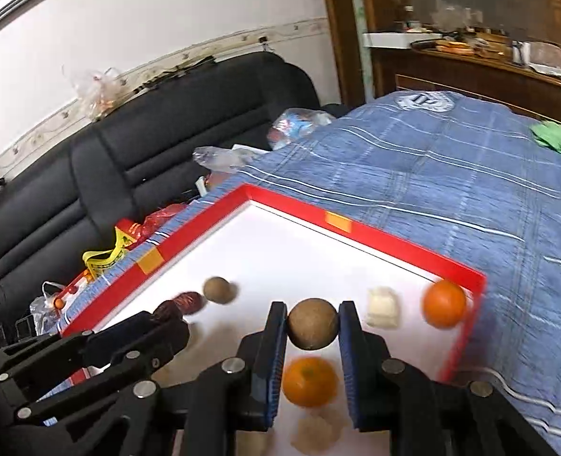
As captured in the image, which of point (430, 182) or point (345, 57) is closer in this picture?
point (430, 182)

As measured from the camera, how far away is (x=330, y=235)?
0.258m

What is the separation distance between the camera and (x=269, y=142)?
3.368 feet

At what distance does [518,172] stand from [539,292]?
0.664 feet

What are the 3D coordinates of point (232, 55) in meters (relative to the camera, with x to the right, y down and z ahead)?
(-0.231, -0.772, 1.145)

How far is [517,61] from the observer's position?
0.514 meters

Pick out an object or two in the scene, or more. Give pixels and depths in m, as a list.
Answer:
- blue plaid tablecloth (527, 210): 0.208 m
- pale block (382, 307): 0.181 m
- round brown fruit (312, 323): 0.103 m

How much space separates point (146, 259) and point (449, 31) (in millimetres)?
1182

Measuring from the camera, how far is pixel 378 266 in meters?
0.222

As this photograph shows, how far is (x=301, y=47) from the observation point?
1.274m

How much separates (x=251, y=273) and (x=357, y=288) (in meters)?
0.090

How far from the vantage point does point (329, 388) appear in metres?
0.139

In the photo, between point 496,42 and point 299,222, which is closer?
point 299,222

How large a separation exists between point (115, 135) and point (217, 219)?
849 millimetres

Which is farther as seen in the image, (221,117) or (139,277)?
(221,117)

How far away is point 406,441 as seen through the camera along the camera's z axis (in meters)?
0.046

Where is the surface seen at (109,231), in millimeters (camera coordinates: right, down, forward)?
(-599, 7, 895)

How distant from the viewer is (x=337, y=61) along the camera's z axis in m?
1.185
